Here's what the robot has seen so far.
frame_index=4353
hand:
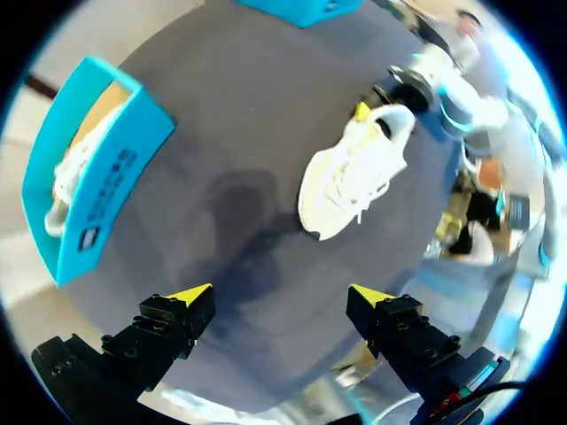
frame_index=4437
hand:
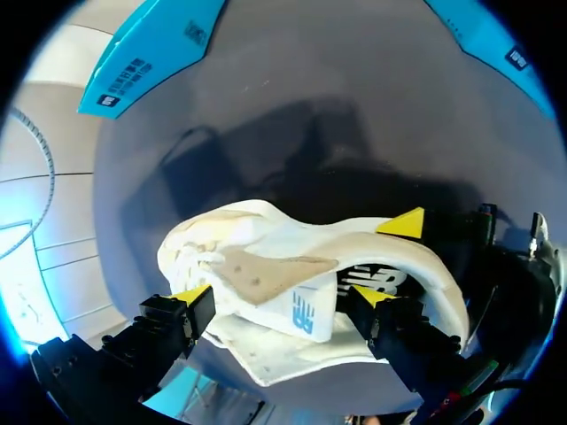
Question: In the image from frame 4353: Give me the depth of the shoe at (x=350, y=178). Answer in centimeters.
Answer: That's 26.1 centimeters.

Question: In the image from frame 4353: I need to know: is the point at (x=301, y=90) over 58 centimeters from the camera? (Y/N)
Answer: N

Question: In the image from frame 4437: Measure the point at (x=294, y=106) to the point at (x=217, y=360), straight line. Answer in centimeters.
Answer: It's about 41.9 centimeters.

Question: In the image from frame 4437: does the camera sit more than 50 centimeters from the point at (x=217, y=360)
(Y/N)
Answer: N

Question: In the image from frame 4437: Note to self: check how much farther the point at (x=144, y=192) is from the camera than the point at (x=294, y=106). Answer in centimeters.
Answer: 9.3 centimeters behind.

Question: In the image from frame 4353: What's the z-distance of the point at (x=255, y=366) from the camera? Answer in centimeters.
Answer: Depth: 34.3 centimeters.

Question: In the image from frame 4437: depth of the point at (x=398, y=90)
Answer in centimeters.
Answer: About 13.4 centimeters.

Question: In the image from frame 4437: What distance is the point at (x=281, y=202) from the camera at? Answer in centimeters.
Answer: Depth: 18.8 centimeters.

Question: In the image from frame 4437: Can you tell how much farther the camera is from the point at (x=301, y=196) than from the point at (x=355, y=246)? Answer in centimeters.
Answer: About 9.1 centimeters further away.

